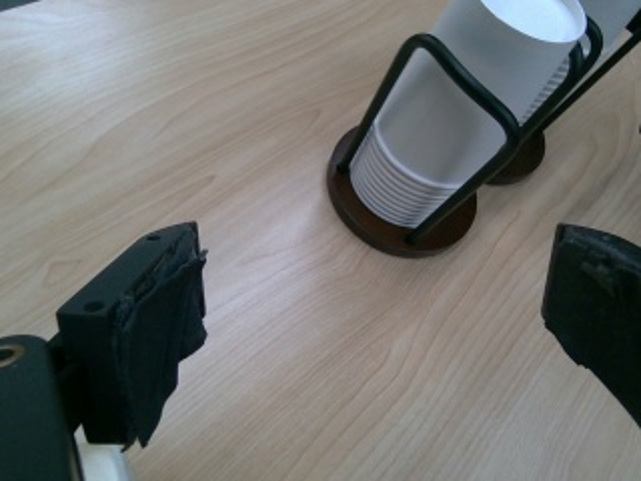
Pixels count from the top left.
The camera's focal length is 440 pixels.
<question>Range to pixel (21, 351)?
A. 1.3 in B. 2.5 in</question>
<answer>B</answer>
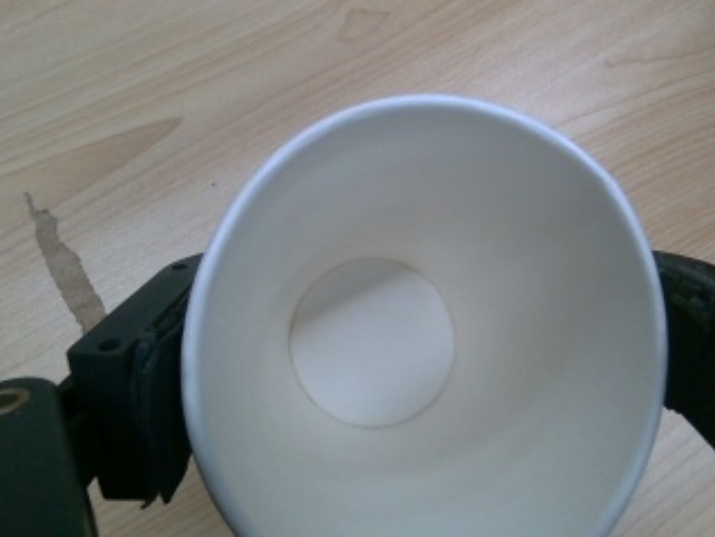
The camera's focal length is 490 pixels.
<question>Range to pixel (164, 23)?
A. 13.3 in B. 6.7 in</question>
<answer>B</answer>
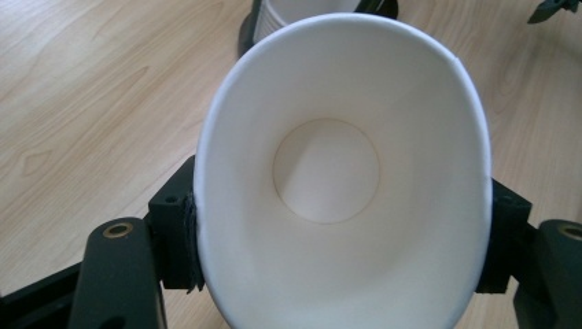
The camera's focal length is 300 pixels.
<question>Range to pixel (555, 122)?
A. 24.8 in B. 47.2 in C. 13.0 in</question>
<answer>C</answer>
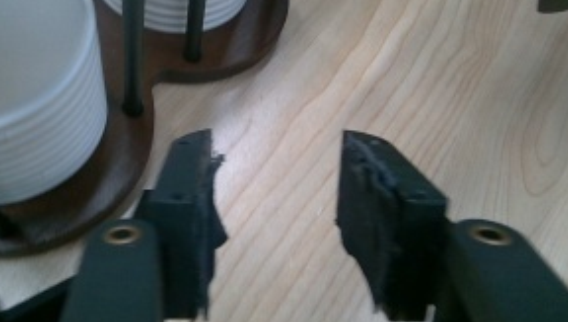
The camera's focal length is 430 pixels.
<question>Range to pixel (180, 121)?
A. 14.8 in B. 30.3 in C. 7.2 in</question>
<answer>C</answer>
